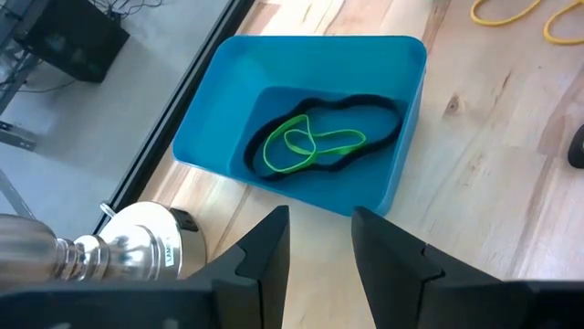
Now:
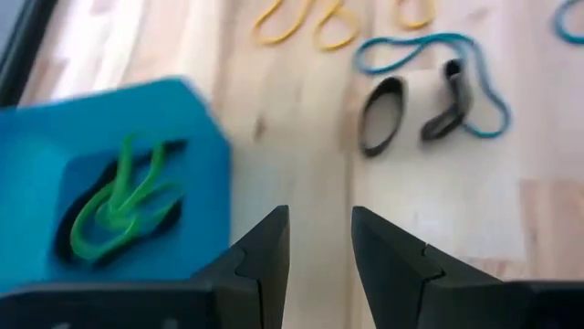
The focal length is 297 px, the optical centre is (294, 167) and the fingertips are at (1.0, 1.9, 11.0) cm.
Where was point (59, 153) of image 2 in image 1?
[259, 79]
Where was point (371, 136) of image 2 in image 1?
out of view
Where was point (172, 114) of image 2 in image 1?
[384, 71]
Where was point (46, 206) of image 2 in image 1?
[239, 122]
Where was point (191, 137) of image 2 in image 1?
[390, 97]
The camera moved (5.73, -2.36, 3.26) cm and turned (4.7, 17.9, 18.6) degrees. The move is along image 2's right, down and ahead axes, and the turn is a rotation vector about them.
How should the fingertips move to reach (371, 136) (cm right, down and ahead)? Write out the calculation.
Match in image 1: out of view, so can't triangulate
Estimated depth ≈ 20.7 cm
Right of the camera = (x - centre x) × depth / focal length = (371 - 294) × 20.7 / 297 = 5.4 cm
Down from the camera = (y - centre y) × depth / focal length = (136 - 167) × 20.7 / 297 = -2.2 cm
Offset = (right, down, depth) - fingertips = (5.4, -2.2, 20.7) - (1.0, 1.9, 11.0) = (4.4, -4.1, 9.7) cm
Between the fingers? no
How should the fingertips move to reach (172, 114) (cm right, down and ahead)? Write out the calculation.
Match in image 1: (384, 71)
Lens distortion: small
Without the rotation = (384, 71) rotated by (-4.7, -17.9, -18.6) degrees = (260, 92)
Disparity in x = 260 - 172 = 88 px
Pixels from centre = 260 - 294 = -34 px
Depth = (focal length × move right - pixels from centre × move ahead) / disparity = (297 × 5.73 - (-34) × 3.26) / 88 = (1701.81 - (-110.84)) / 88 = 1812.65 / 88 = 20.6 cm
Right of the camera = (x - centre x) × depth / focal length = (172 - 294) × 20.6 / 297 = -8.5 cm
Down from the camera = (y - centre y) × depth / focal length = (114 - 167) × 20.6 / 297 = -3.7 cm
Offset = (right, down, depth) - fingertips = (-8.5, -3.7, 20.6) - (1.0, 1.9, 11.0) = (-9.5, -5.6, 9.6) cm
Between the fingers? no
